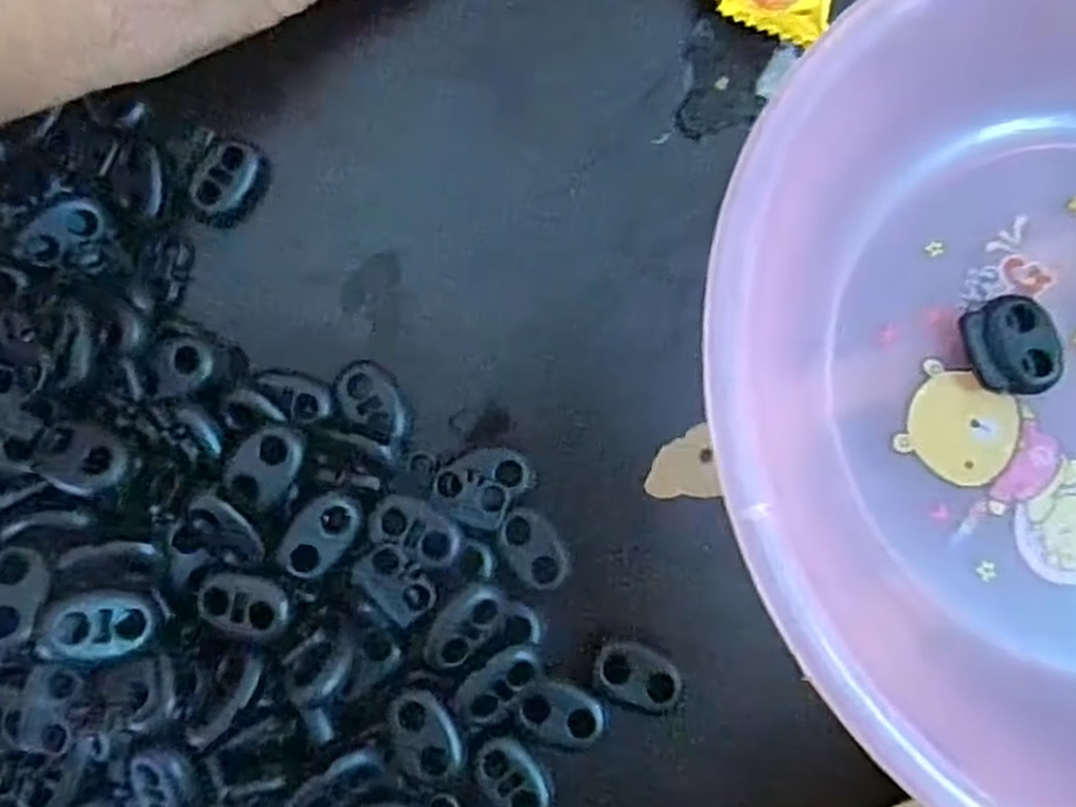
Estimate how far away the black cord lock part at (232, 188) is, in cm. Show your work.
Edges: (227, 138), (227, 227)
Physical size ≈ 2.2 cm
Apparent size = 227 − 138 = 89 px
Focal length ≈ 820 px
Depth = focal length × physical size / apparent size = 820 × 2.2 / 89 = 20.3 cm
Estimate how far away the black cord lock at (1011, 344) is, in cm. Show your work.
Edges: (962, 344), (1062, 344)
Physical size ≈ 2.2 cm
Apparent size = 1062 − 962 = 100 px
Depth = focal length × physical size / apparent size = 820 × 2.2 / 100 = 18.0 cm
